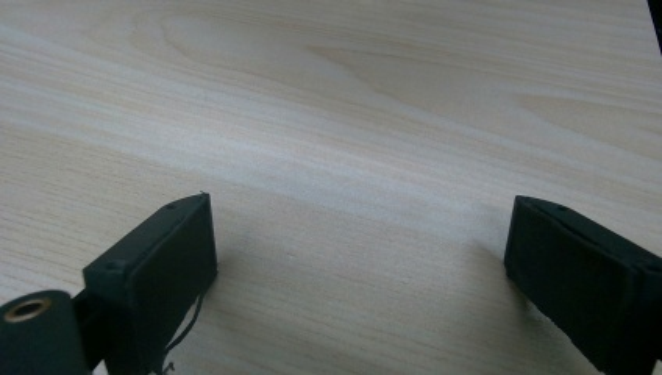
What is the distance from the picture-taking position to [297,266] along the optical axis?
0.331 ft

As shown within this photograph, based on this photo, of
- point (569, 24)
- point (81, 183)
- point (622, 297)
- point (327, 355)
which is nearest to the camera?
point (622, 297)

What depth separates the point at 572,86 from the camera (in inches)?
5.31

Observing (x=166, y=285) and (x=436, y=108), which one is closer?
(x=166, y=285)

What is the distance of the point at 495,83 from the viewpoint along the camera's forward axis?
0.444ft

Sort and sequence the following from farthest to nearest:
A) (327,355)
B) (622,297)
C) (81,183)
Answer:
(81,183), (327,355), (622,297)

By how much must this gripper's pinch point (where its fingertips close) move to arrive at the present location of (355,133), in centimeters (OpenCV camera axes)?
(0.0, -2.6, 1.1)

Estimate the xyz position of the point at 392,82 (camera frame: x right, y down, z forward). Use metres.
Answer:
(0.025, -0.042, 0.136)

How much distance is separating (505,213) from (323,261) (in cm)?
6.0

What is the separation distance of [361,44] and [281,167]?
0.069 meters

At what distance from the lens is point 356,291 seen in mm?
97

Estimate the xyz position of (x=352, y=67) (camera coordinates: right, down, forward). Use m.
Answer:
(0.009, -0.049, 0.139)

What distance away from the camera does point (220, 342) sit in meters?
0.091

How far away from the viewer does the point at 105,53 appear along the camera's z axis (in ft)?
0.472

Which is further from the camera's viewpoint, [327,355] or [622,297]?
[327,355]

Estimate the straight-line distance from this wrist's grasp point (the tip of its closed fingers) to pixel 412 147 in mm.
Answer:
30

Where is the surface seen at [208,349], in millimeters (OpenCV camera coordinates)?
(-33, 43, 90)

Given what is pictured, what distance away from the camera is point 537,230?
7.7 centimetres

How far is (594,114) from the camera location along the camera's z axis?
12.8 centimetres

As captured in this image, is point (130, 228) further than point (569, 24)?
No

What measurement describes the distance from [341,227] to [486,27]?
11.7 cm

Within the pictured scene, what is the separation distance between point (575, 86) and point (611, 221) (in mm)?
58

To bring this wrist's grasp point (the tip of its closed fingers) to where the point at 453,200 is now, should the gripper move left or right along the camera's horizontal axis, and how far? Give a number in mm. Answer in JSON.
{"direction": "right", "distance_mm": 31}

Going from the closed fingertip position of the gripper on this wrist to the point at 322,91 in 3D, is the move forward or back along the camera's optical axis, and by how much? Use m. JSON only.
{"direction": "forward", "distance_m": 0.021}

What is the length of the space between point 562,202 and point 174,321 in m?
0.118

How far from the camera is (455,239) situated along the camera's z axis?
0.105 metres

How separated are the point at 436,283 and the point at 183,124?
10.3cm
